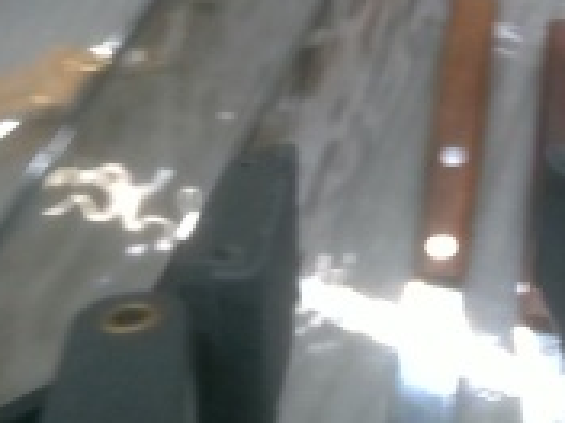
The camera sees the wood-handled utensil @ <457, 136> at a depth of 19.6 centimeters.
The camera sees pixel <69, 309> at a depth of 17.1 centimeters.
The camera sees pixel <113, 373> at a depth of 6.5 centimeters.
The camera sees pixel <290, 398> at a depth of 19.2 centimeters.
